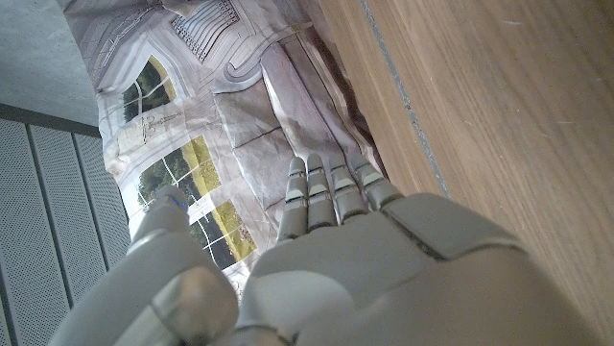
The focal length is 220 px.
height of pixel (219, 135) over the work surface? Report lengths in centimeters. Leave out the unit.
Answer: 39.4
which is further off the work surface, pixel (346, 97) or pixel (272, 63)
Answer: pixel (272, 63)
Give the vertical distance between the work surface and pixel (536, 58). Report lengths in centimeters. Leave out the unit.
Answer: 0.0
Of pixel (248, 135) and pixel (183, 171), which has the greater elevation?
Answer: pixel (183, 171)
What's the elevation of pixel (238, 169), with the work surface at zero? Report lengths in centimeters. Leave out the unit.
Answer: 36.6
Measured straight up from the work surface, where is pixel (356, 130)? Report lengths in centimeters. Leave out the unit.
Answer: 3.1
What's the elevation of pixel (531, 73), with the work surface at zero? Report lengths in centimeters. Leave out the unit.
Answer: 0.0
